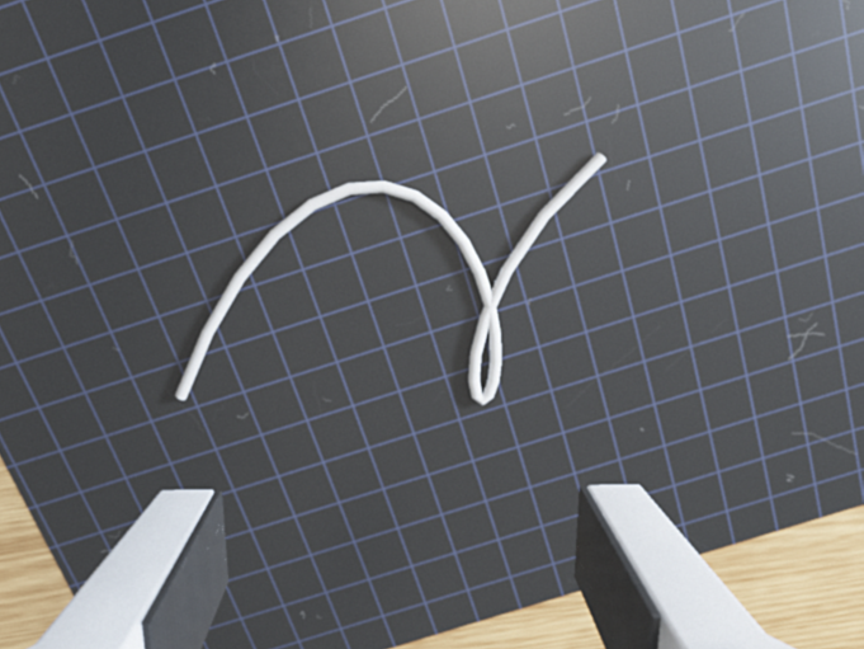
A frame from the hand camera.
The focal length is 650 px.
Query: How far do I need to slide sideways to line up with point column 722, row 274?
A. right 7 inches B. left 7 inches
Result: A. right 7 inches
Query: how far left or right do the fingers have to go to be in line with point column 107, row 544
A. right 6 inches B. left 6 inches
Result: B. left 6 inches
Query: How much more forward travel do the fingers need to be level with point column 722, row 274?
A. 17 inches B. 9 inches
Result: B. 9 inches
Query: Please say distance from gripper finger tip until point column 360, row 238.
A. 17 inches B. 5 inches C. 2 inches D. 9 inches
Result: D. 9 inches
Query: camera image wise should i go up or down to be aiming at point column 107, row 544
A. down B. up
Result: A. down
